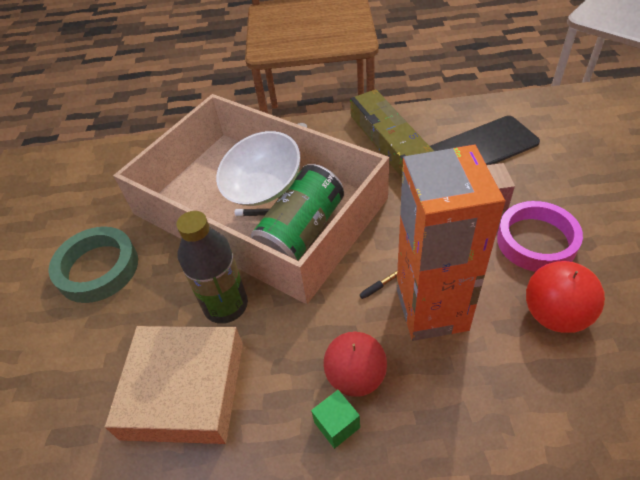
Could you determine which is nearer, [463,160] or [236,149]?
[463,160]

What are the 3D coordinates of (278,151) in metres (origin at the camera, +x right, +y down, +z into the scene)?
(-0.055, -0.116, 0.688)

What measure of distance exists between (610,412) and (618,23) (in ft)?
5.170

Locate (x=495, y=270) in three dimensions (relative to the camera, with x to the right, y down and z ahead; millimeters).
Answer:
(212, 37, 632)

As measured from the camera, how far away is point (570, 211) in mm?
681

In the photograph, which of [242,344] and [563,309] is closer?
[563,309]

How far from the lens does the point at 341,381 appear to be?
511 millimetres

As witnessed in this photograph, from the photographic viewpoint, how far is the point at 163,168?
75.1 centimetres

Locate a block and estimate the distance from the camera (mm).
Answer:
(336, 418), 500 mm

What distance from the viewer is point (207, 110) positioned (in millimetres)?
782

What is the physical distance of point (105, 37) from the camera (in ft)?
9.239

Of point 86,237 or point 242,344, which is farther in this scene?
point 86,237

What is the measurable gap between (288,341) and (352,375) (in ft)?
0.367

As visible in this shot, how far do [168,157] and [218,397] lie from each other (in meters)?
0.379

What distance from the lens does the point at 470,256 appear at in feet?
1.554

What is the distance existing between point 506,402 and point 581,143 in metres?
0.427

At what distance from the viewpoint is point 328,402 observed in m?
0.510

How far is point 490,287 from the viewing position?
0.617m
